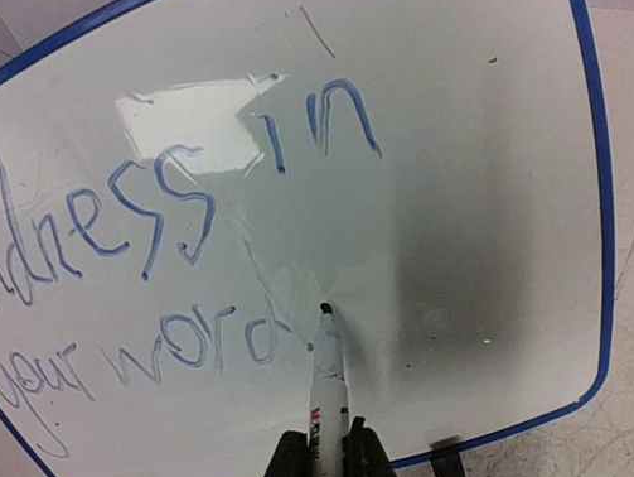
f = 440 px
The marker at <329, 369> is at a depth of 11.5 centimeters.
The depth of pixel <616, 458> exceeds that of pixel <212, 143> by 4.0 centimeters.
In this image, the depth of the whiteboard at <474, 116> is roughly 12.4 centimeters.
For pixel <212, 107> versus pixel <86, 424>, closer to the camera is pixel <212, 107>.
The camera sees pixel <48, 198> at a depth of 13.5 centimeters.
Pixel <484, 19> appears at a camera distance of 11.3 centimeters.
